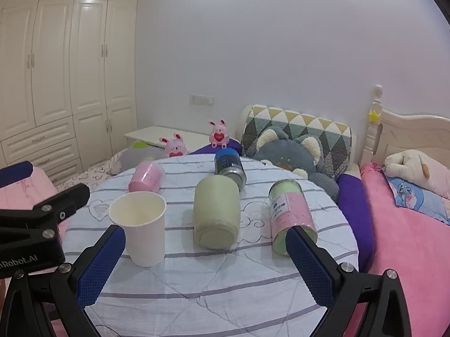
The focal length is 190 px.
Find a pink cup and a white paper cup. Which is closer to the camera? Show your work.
Pink cup: at (148, 177), depth ≈ 36.2 cm
White paper cup: at (138, 211), depth ≈ 25.0 cm
Compare the depths: 25.0 < 36.2
Answer: white paper cup
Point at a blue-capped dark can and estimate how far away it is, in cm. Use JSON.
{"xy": [227, 161], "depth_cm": 40.9}
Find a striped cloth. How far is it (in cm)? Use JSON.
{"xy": [241, 304], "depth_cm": 18.3}
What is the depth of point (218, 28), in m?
1.143
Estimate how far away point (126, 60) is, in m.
1.702
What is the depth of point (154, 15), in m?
1.390
